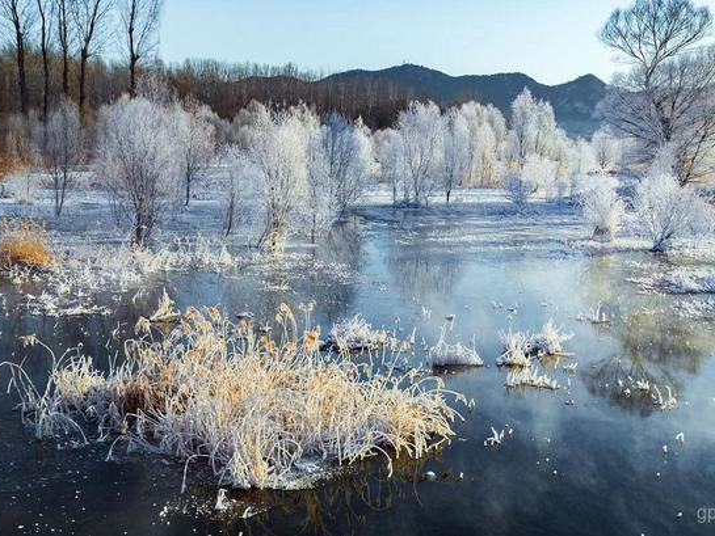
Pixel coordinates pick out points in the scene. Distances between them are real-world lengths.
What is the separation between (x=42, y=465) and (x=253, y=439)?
1.95 meters

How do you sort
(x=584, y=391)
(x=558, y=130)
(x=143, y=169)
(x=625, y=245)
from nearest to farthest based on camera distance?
(x=584, y=391), (x=143, y=169), (x=625, y=245), (x=558, y=130)

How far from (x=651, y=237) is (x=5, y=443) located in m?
19.9

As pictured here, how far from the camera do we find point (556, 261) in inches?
740

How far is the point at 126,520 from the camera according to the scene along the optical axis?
5603mm

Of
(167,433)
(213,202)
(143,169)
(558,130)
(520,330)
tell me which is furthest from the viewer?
(558,130)

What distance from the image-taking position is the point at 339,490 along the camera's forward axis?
247 inches

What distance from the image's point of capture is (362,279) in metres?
15.5

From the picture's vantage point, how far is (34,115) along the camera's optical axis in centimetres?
3029

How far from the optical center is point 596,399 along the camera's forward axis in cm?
866

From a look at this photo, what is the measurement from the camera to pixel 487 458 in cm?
699

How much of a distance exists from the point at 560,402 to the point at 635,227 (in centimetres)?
1824

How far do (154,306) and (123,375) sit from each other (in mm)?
5093

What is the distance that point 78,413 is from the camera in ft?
24.6

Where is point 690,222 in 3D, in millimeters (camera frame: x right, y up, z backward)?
(10592, 1460, -21912)

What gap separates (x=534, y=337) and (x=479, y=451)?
4.01m

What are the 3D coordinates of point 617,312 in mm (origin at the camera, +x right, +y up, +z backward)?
(4946, -849, -13128)

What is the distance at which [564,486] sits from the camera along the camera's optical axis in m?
6.46

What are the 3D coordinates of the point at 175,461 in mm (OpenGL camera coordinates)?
(-1748, -1861, -6611)

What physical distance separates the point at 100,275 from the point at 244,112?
116 ft

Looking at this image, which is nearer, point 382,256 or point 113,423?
point 113,423

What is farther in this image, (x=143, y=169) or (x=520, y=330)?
(x=143, y=169)

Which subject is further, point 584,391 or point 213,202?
point 213,202
